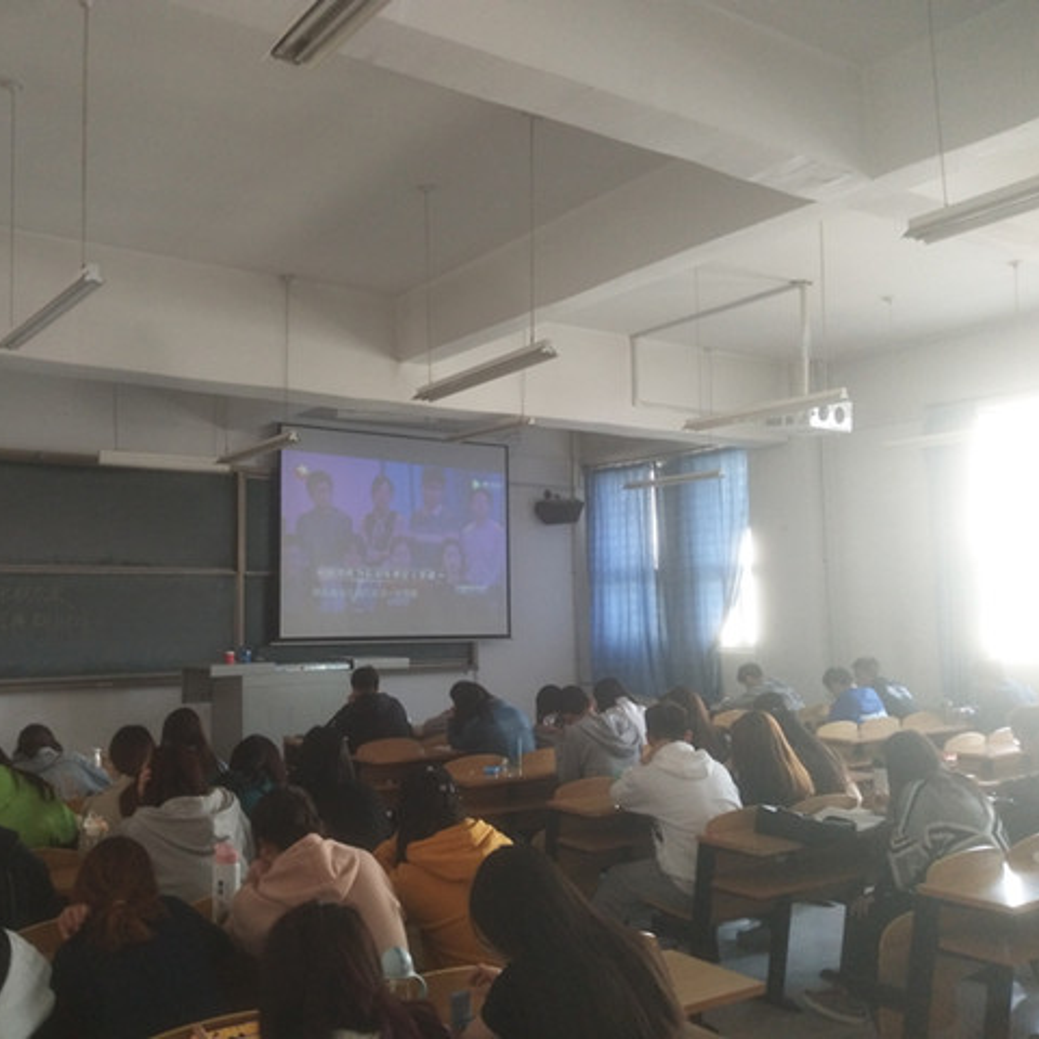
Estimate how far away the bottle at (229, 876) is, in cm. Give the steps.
Edges: (224, 839), (223, 922)
Real size: about 24.6 cm
Size in pixels = sqrt((224 - 223)^2 + (922 - 839)^2) = 83 px
Focal length: about 1040 px
Depth = focal length * real size / size in pixels = 1040 * 24.6 / 83 = 308.2 cm
